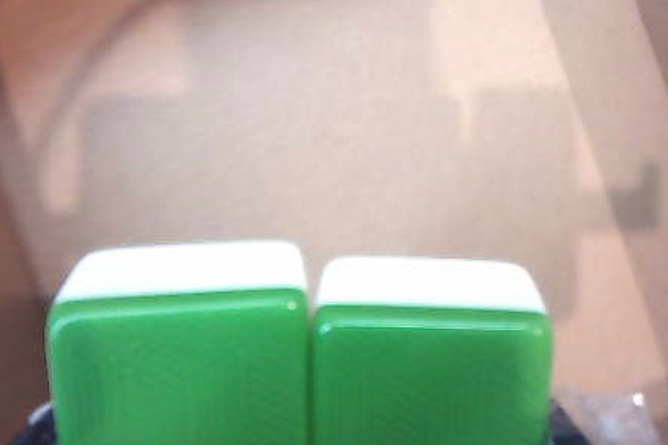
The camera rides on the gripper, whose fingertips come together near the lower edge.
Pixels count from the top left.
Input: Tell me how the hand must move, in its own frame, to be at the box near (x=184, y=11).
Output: Left: 0.046 meters; up: 0.019 meters; forward: 0.125 meters
